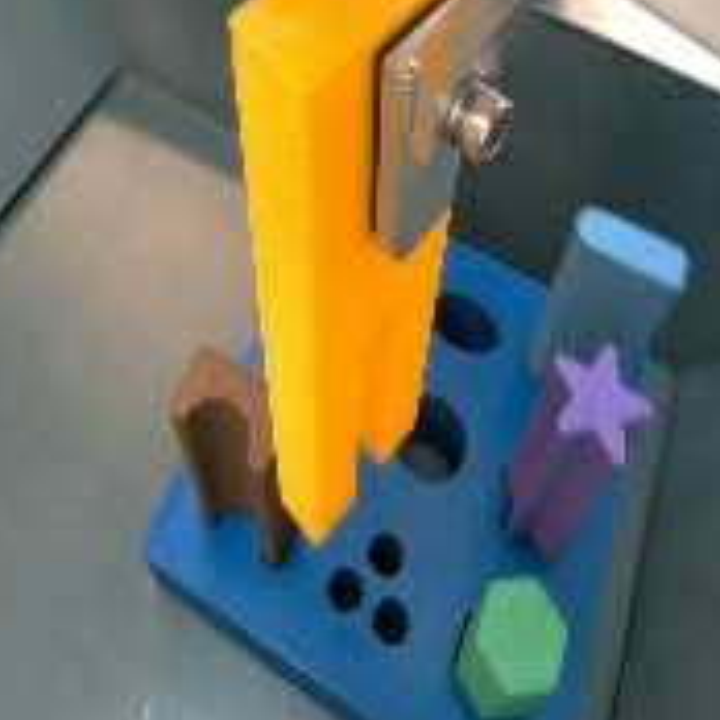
The surface at (109, 374) lies at roughly 44 centimeters from the camera.
From the lens, the surface at (506, 374) is about 40 centimeters away.
The surface at (105, 709) appears at a camera distance of 37 centimeters.
For the surface at (370, 353) versus the surface at (407, 523), the deeper object is the surface at (407, 523).
The surface at (225, 490) lies at roughly 34 centimeters from the camera.
The surface at (300, 403) sits 18 centimeters from the camera.
